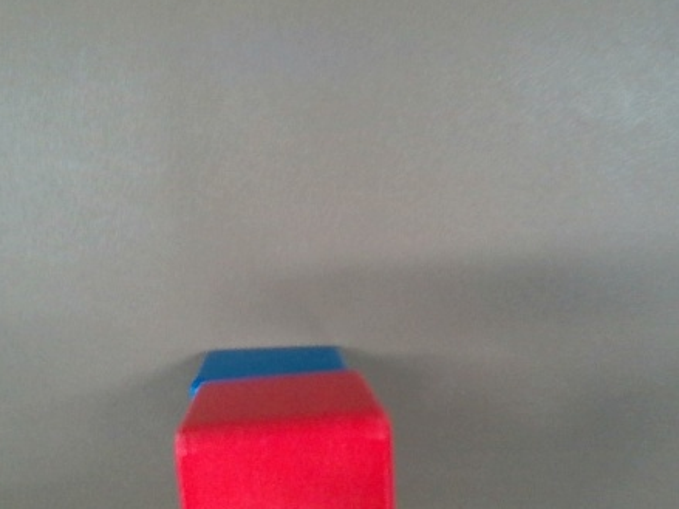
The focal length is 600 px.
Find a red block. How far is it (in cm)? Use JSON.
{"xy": [283, 455], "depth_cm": 13.9}
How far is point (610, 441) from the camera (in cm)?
24.8
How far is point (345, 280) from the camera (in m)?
0.223
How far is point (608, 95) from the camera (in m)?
0.219
